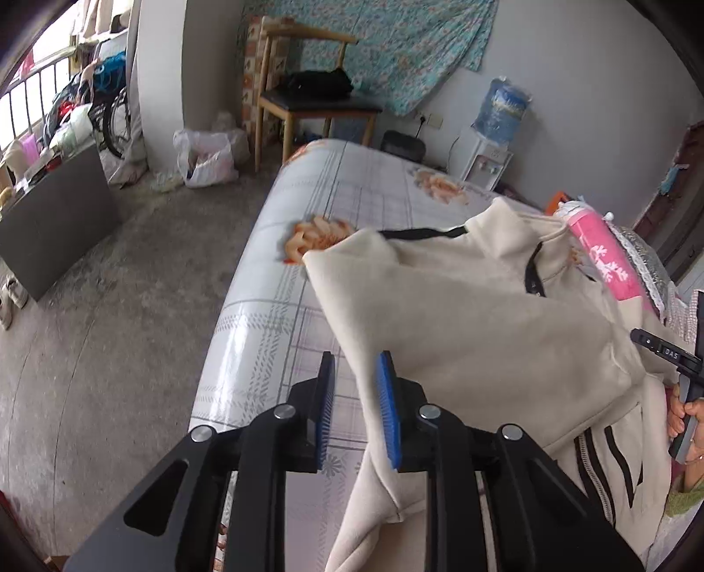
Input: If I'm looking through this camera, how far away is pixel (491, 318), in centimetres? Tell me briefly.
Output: Estimated at 21.0 cm.
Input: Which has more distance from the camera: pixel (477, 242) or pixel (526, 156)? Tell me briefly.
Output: Pixel (526, 156).
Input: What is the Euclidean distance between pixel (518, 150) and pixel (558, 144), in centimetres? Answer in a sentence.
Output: It's about 36.8 cm.
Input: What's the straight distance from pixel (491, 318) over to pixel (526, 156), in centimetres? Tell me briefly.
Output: Around 190.5 cm, point to point.
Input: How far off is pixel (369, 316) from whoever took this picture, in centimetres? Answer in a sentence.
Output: It's 18.6 cm away.
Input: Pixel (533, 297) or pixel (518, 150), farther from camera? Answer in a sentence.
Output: Pixel (518, 150) lies farther out.
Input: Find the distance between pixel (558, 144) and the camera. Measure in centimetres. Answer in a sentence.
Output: That's 126.7 cm.
